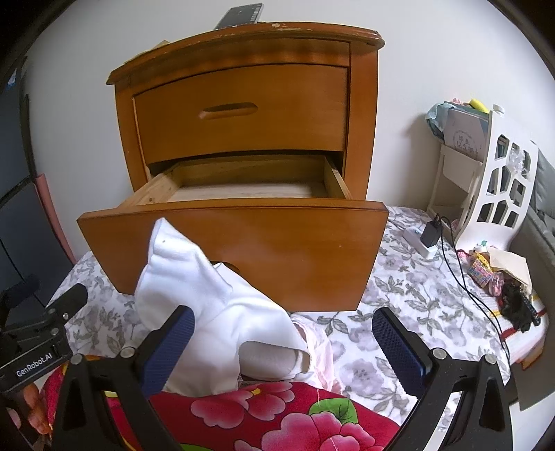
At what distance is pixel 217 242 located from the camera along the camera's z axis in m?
0.205

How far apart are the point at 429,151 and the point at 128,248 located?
0.933m

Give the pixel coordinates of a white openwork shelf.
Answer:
(500, 194)

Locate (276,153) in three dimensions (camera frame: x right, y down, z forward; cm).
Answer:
(-1.0, -20.4, 44.8)

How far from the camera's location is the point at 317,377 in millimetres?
265

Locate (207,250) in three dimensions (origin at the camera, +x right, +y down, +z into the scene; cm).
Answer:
(-7.6, 0.7, 21.2)

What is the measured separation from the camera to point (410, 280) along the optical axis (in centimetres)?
45.1

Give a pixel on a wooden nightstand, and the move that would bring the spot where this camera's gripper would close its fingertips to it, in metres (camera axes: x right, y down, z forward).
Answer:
(242, 103), offset (-0.064, -0.265, 0.161)

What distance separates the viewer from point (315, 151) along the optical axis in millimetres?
442

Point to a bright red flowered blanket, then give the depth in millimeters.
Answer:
(277,416), 112 millimeters

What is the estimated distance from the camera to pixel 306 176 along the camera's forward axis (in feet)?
1.546

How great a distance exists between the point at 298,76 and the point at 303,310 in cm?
34.6

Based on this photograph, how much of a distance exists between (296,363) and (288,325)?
4.7 cm

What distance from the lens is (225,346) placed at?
166 millimetres

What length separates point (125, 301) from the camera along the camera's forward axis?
0.411 meters

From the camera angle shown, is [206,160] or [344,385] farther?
[206,160]

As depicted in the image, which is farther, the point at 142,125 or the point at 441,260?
the point at 441,260

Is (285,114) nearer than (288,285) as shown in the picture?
No

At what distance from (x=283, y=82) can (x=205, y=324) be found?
34.2 cm

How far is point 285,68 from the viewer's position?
0.247 m
